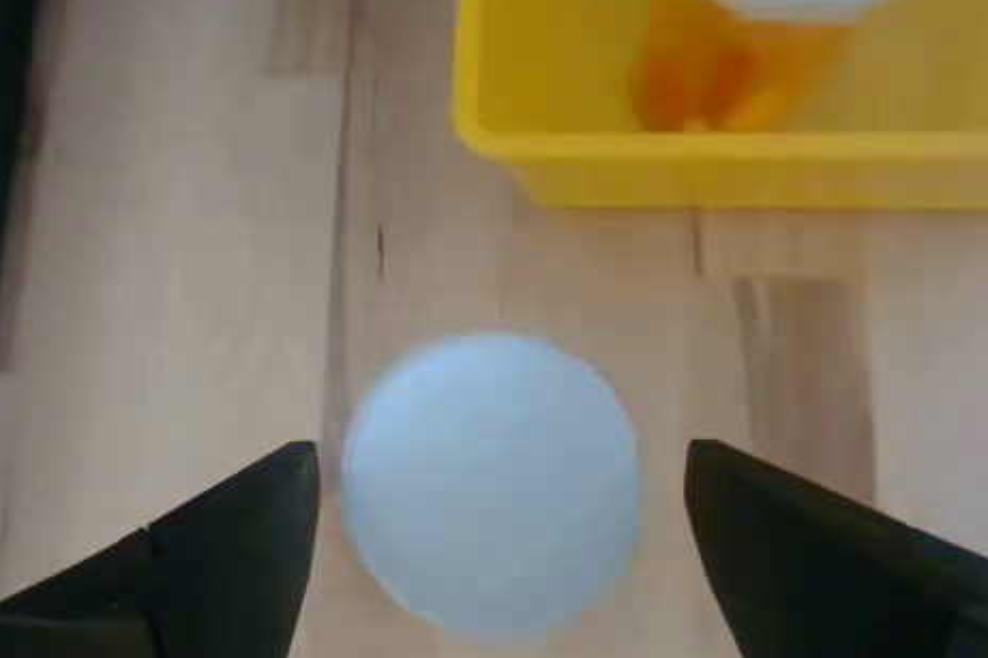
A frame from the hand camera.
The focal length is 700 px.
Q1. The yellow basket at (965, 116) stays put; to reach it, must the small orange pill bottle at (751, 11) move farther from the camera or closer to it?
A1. Farther.

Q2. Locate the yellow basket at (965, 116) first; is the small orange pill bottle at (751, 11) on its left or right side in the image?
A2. Left.

